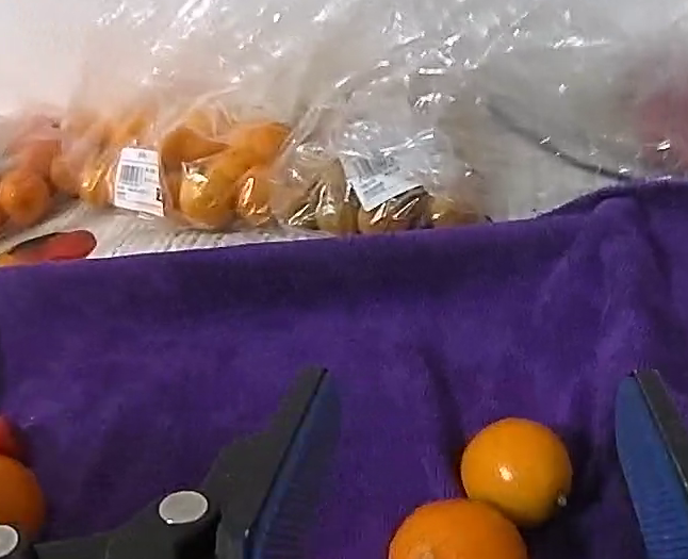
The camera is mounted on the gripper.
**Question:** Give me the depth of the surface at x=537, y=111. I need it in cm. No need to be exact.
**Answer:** Around 27 cm.

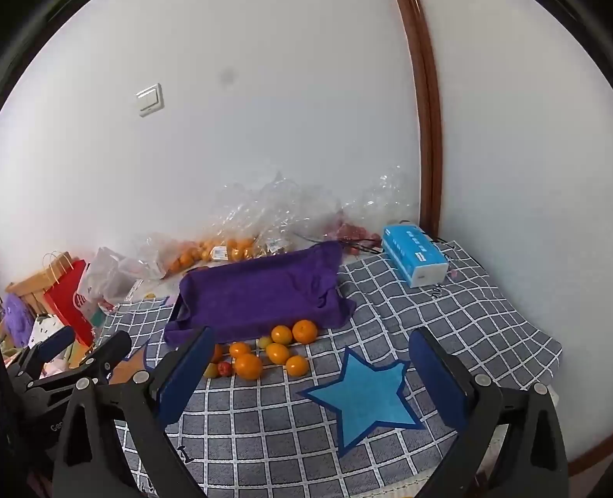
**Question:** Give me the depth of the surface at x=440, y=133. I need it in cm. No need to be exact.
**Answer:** Around 56 cm.

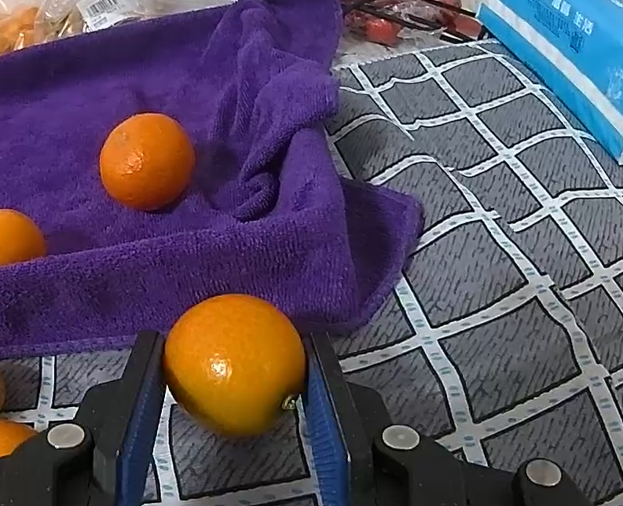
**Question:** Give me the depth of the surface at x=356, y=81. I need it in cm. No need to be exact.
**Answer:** Around 27 cm.

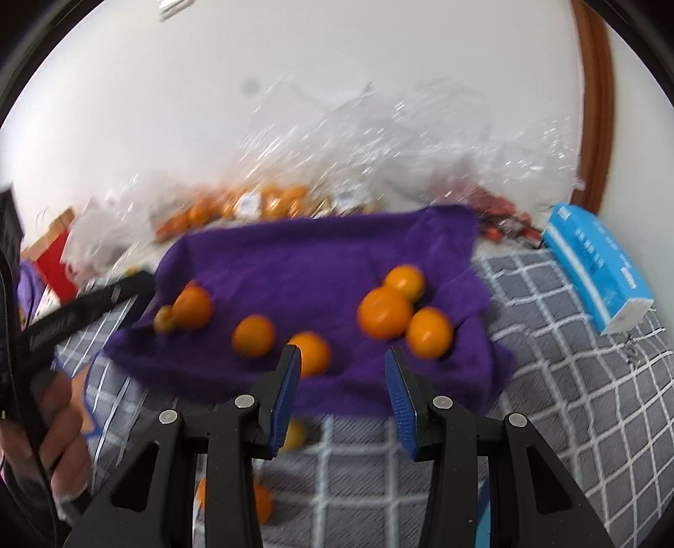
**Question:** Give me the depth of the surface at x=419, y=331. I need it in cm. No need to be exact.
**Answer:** Around 17 cm.

